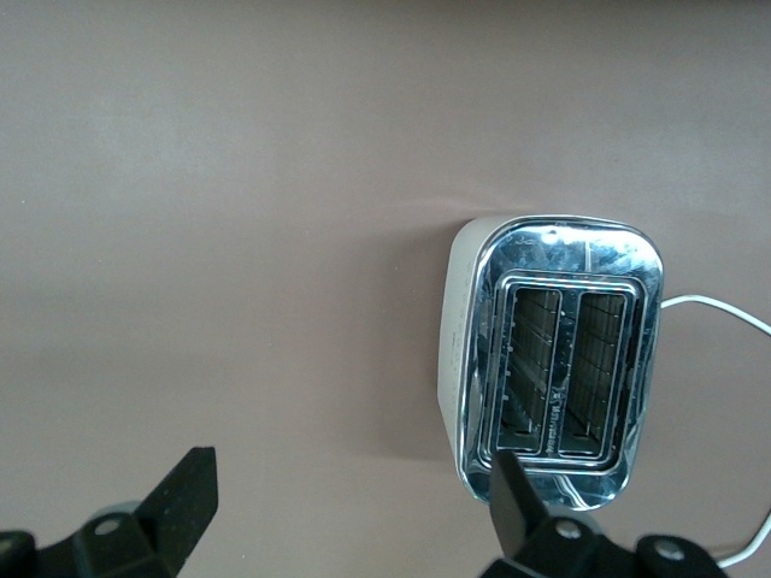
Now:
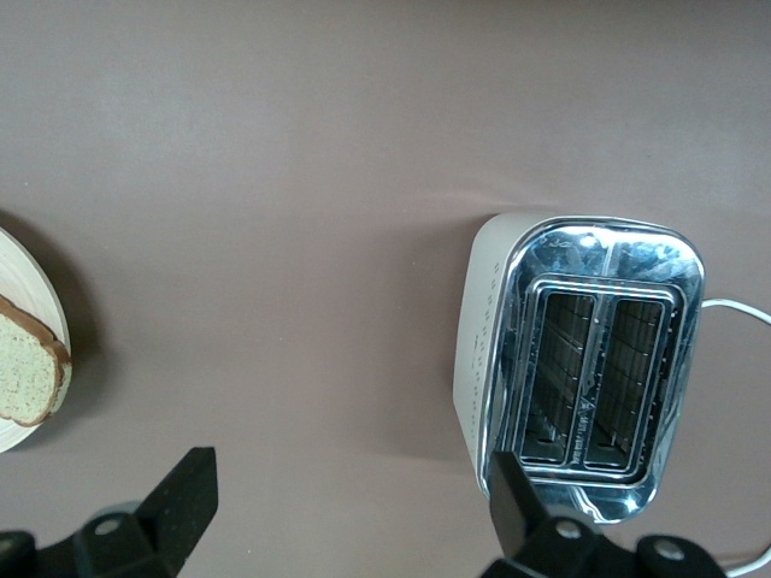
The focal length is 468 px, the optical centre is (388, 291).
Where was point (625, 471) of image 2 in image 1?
[598, 458]
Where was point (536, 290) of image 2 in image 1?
[505, 286]
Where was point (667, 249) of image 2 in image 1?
[626, 244]
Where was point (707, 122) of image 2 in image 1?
[670, 127]
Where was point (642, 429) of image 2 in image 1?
[612, 416]
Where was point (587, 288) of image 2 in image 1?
[553, 283]
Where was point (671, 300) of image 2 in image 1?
[632, 292]
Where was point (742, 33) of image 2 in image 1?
[697, 44]
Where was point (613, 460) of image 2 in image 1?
[587, 448]
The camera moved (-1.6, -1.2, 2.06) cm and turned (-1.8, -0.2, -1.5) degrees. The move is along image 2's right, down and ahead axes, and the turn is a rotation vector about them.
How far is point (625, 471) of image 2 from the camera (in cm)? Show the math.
In image 1: (598, 458)
Lens distortion: small
Without the rotation = (598, 458) rotated by (1.8, 0.2, 1.5) degrees = (593, 447)
Parallax in x = 593 - 625 = -32 px
Pixels from centre = 593 - 388 = 205 px
Depth = (focal length * move right - pixels from centre * move ahead) / parallax = (468 * (-1.6) - 205 * 2.06) / (-32) = (-748.8 - 422.3) / (-32) = -1171.1 / (-32) = 36.6 cm
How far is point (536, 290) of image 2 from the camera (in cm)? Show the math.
In image 1: (505, 286)
Lens distortion: small
Without the rotation = (505, 286) rotated by (1.8, 0.2, 1.5) degrees = (507, 274)
Parallax in x = 507 - 536 = -29 px
Pixels from centre = 507 - 388 = 119 px
Depth = (focal length * move right - pixels from centre * move ahead) / parallax = (468 * (-1.6) - 119 * 2.06) / (-29) = (-748.8 - 245.14) / (-29) = -993.94 / (-29) = 34.3 cm
